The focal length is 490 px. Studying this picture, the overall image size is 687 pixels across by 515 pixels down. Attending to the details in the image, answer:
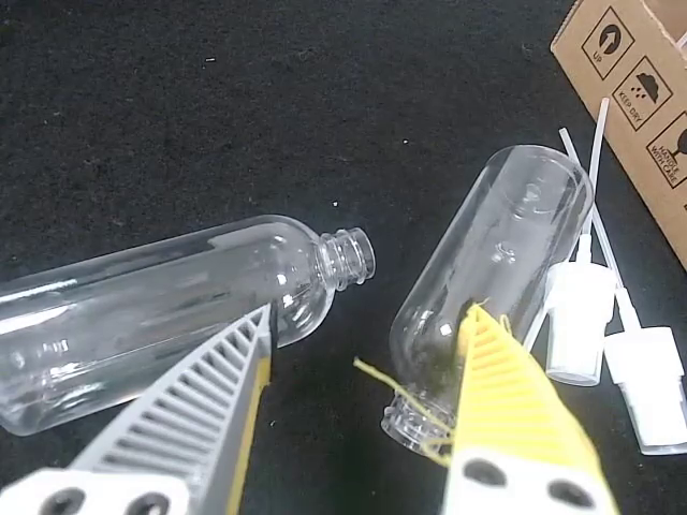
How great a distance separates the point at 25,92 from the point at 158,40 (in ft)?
0.211

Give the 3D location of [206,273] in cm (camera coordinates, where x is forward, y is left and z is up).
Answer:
(14.7, 3.8, -0.7)

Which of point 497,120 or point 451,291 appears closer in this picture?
point 451,291

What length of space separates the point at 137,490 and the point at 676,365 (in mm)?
172

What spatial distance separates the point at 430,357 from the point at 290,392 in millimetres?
50

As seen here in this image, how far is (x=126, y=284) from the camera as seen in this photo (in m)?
0.143

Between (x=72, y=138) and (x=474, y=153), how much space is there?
176 mm

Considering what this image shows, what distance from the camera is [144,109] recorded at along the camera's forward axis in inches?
8.50

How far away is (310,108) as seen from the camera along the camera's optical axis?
227mm

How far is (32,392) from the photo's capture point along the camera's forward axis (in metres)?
0.129

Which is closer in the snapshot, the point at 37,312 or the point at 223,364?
the point at 223,364

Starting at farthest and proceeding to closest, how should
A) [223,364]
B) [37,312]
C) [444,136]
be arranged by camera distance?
1. [444,136]
2. [37,312]
3. [223,364]

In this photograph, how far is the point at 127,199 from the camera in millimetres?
193

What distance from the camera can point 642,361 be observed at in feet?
0.554

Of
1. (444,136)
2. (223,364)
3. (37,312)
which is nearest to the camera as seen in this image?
(223,364)

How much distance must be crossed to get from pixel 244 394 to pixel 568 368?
0.400 feet

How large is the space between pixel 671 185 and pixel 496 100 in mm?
86

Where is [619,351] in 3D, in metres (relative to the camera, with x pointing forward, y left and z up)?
(0.173, -0.102, -0.035)

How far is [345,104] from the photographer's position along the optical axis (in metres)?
0.231

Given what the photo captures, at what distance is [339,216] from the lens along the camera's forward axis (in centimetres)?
20.1

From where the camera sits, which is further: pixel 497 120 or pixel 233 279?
pixel 497 120

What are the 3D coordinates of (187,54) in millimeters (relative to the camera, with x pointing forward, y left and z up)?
(235, 69, 94)

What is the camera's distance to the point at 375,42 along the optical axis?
0.254 metres
